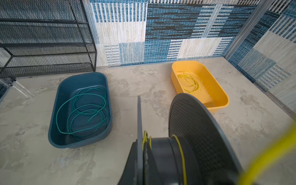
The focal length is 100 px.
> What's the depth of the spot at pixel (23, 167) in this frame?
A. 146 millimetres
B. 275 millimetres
B.
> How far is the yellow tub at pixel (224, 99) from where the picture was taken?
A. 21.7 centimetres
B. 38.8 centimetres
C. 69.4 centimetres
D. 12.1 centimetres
B.
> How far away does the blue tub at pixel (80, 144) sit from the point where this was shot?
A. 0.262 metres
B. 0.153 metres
A.
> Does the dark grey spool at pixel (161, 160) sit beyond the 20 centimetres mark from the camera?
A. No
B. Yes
A.
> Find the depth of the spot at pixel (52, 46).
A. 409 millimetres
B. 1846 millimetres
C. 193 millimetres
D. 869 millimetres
A.
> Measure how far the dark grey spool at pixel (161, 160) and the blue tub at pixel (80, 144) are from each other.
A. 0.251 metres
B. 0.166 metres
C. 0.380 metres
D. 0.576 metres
A.
